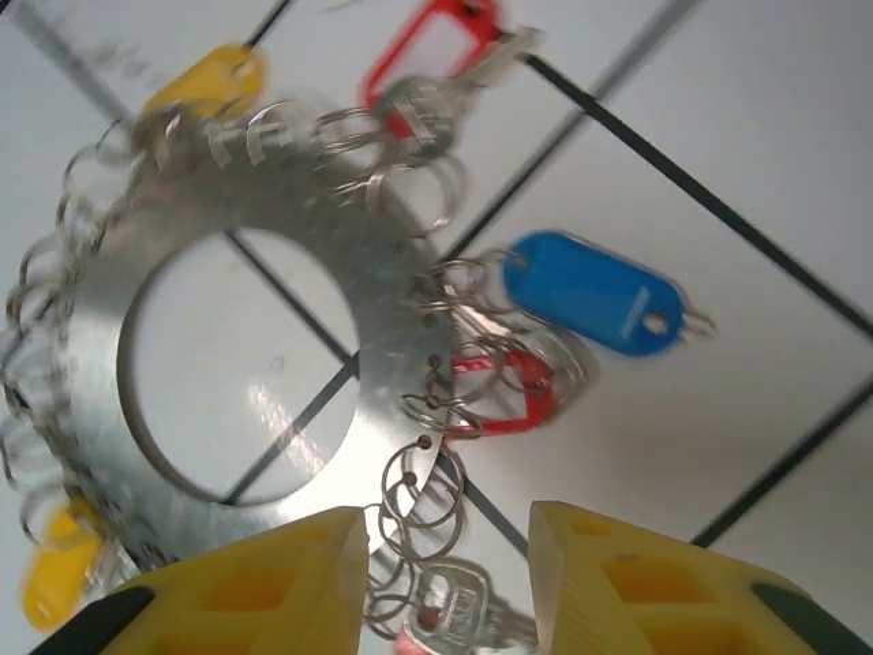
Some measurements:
After turning the image a quarter turn counterclockwise, would the blue tag at (594, 292) sit below or above the yellow tag at (206, 85)? Above
With zero at the image's left edge, would a horizontal ruler reading at the blue tag at (594, 292) exceed one at the yellow tag at (206, 85)? Yes
Cropping in from just one edge, from which edge, top or bottom, would the small key at (457, 606) survive longer than the blue tag at (594, 292)? Top
